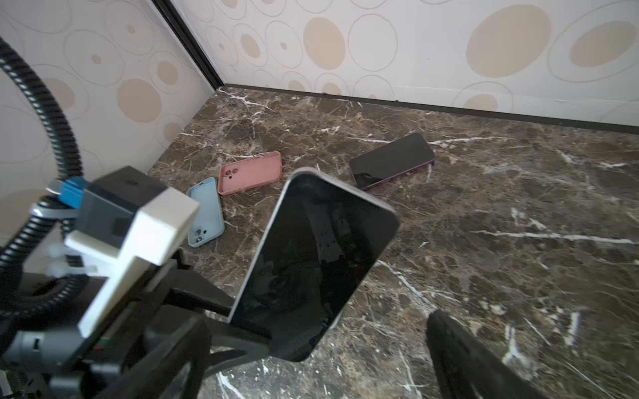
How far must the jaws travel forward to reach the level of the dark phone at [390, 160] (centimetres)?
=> That'd be 33.6 centimetres.
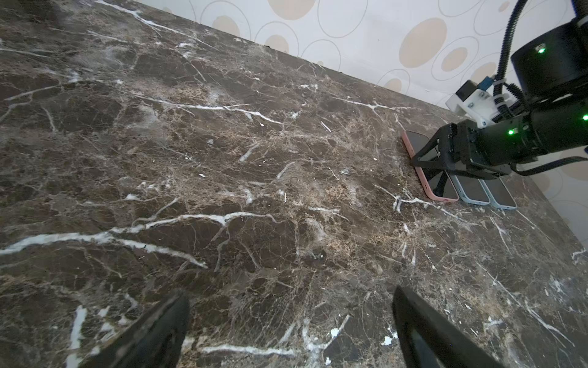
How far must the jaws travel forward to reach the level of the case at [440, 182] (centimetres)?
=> That'd be 27.1 centimetres.
